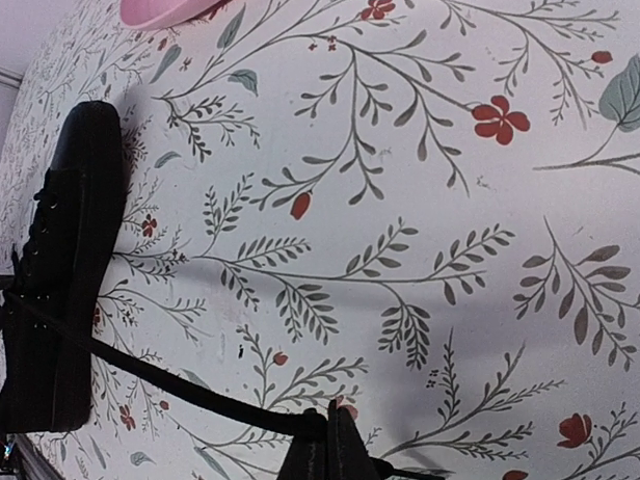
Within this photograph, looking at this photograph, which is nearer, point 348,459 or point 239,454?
point 348,459

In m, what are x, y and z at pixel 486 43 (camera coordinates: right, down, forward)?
(0.061, -0.073, 0.107)

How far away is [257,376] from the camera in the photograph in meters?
0.137

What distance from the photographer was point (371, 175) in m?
0.124

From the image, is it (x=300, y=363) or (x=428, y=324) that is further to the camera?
(x=300, y=363)

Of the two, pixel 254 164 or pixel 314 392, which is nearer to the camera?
pixel 314 392

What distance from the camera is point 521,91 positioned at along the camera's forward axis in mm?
100

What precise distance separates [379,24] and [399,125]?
0.051 meters

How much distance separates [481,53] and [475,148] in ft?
0.126

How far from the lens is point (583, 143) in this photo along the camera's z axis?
0.089m

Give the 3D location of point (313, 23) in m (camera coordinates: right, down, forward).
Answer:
(-0.003, -0.103, 0.146)

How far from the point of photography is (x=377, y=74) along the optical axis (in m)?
0.127

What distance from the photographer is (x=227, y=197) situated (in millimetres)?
156

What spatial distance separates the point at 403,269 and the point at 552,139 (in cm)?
6.6

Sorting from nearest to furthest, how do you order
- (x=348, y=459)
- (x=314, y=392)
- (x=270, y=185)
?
(x=348, y=459) < (x=314, y=392) < (x=270, y=185)

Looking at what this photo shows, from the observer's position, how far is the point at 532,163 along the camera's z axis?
97 mm

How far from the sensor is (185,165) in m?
0.175

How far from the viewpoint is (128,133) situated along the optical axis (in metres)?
0.214

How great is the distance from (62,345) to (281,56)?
0.732 ft

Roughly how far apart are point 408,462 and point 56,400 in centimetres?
23.2

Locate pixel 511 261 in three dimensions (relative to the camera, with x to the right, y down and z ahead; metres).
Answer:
(0.059, 0.007, 0.097)

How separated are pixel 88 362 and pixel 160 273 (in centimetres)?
11.3

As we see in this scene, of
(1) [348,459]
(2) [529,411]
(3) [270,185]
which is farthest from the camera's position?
(3) [270,185]
